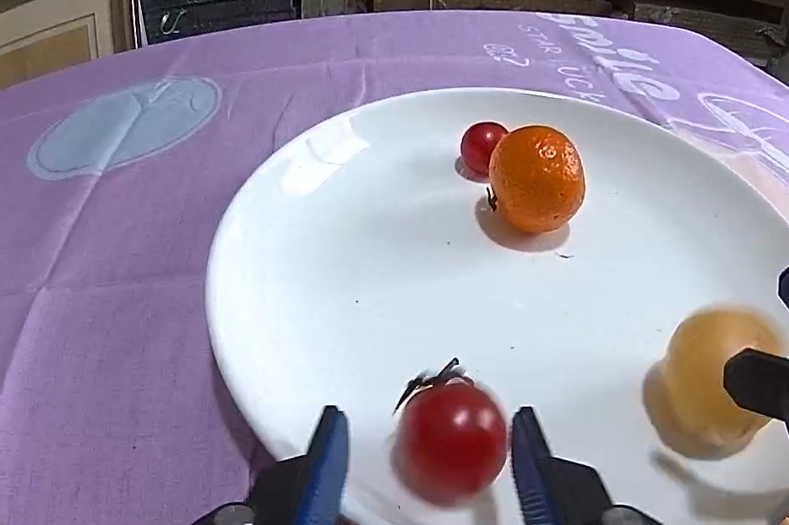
The distance between the lens and the orange mandarin is 0.211 m.
Measured in 3D, the distance from the blurred red tomato located at [453, 441] to the white plate located at [344, 255] is 0.109 m.
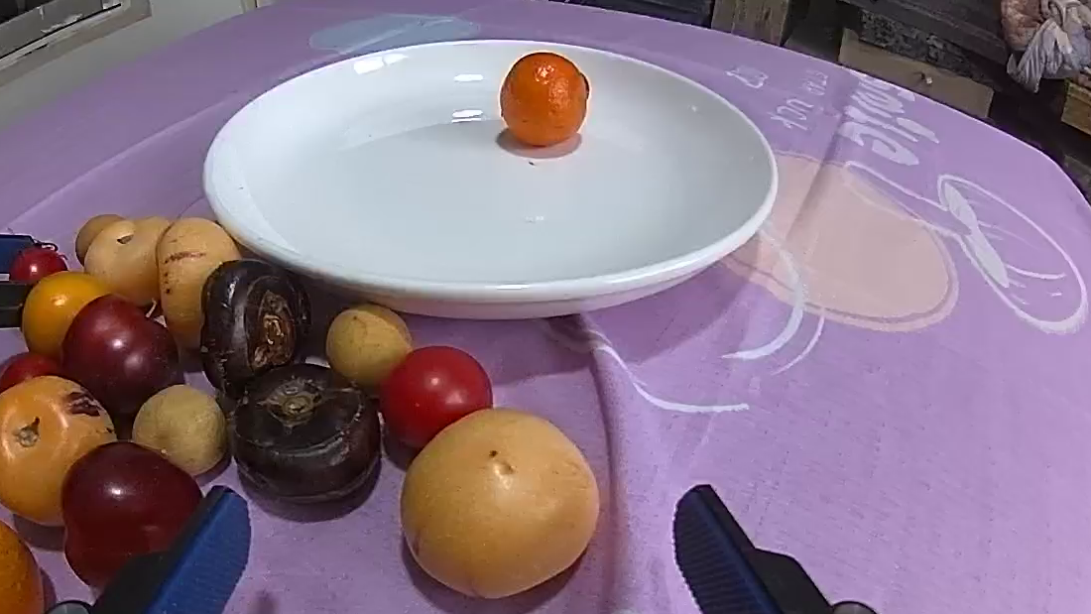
The distance between the lens and the pale yellow round fruit is 0.128 m.
